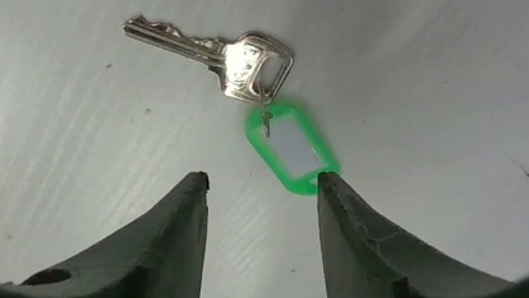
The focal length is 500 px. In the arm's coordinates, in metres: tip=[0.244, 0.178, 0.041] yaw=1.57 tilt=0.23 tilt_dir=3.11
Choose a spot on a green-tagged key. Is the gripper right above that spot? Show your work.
Green-tagged key: at (297, 154)
Spot straight below the gripper: (263, 118)
Error right in the picture ≈ 0.013 m
Error up in the picture ≈ -0.018 m
Picture right, in the arm's axes = (cos(yaw), sin(yaw)) = (cos(1.57), sin(1.57)) = (0.001, 1.000)
Picture up, in the arm's axes = (-sin(yaw), cos(yaw)) = (-1.000, 0.001)
Move = error right × picture right + error up × picture up = 0.013 × (0.001, 1.000) + (-0.018) × (-1.000, 0.001) = (0.018, 0.013) m
Goal = tip + move = (0.244, 0.178) + (0.018, 0.013) = (0.262, 0.191) m
Length of the move = √(0.018² + 0.013²) = 0.022 m
Lined up (within 0.02 m)? 0.022 ≥ 0.02, so no
